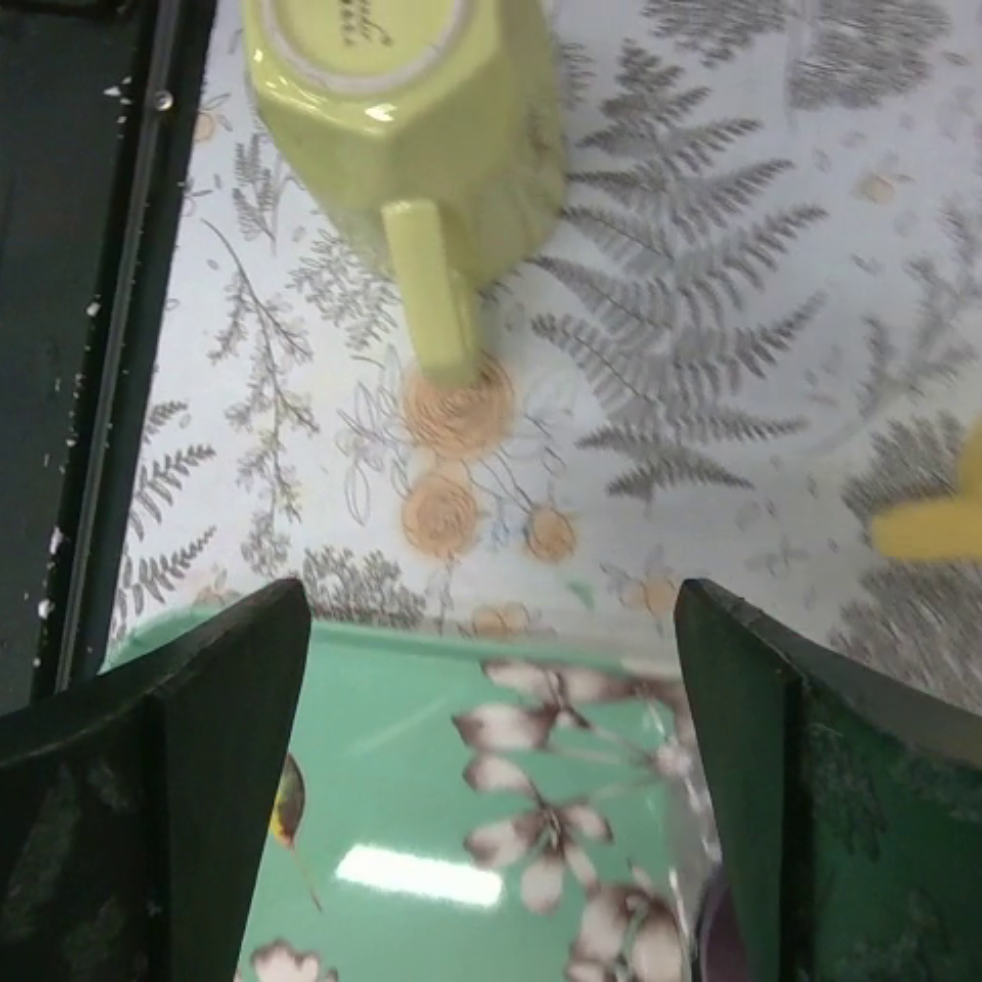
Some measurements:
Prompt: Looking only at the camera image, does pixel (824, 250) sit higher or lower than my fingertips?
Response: higher

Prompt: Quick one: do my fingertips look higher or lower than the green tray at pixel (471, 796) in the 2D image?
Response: higher

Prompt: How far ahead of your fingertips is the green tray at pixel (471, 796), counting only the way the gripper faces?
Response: 20 mm

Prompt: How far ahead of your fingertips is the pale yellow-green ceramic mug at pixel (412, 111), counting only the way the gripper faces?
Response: 96 mm

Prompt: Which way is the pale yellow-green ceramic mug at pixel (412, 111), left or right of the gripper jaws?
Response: left

